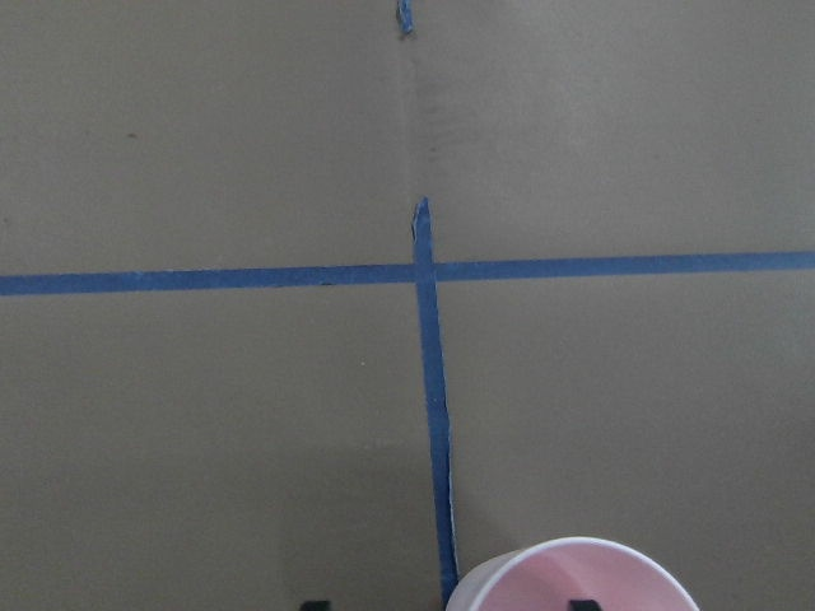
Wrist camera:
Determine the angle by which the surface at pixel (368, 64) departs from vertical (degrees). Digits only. 90
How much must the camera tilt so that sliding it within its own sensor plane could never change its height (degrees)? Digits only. 19
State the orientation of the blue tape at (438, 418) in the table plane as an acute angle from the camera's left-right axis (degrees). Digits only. 86
